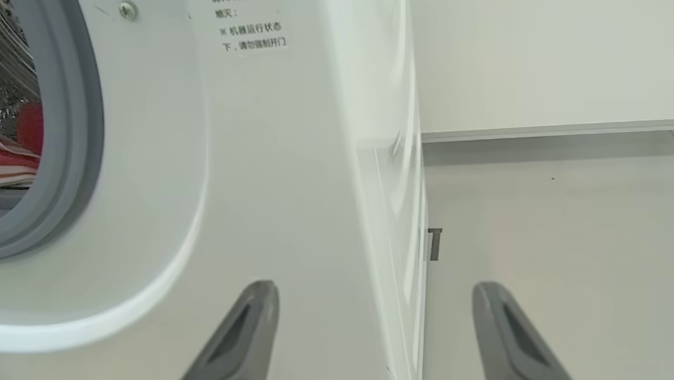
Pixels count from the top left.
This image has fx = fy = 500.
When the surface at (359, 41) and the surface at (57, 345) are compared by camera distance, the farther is the surface at (57, 345).
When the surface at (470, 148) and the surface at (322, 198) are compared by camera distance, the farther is the surface at (470, 148).
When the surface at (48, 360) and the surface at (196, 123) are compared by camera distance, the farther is the surface at (48, 360).
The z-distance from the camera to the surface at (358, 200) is 0.266 m.
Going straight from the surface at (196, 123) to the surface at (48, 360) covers 0.250 m.
